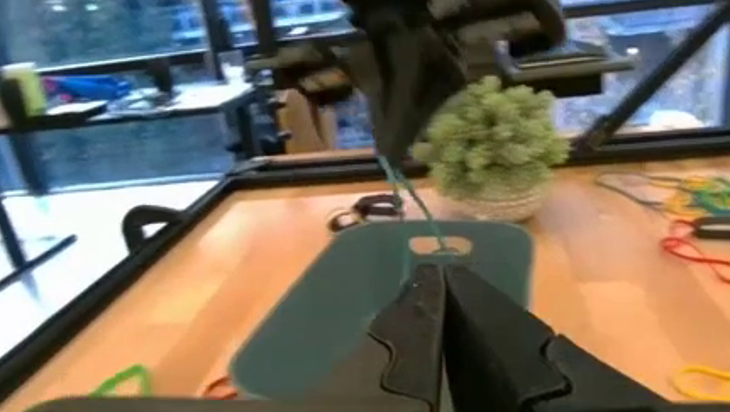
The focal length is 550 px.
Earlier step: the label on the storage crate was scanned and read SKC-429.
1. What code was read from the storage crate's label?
SKC-429
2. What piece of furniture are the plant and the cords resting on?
Table
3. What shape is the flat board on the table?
It is a rectangle with rounded corners.
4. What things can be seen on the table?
A cutting board, a potted plant, colourful cords and scissors
5. closer one? pixel (31, 33) / pixel (46, 195)
Pixel (31, 33), I think.
6. How far does the point at (354, 292) lie from the point of view of this shot? In centimetres, please.
41.7 centimetres, roughly.
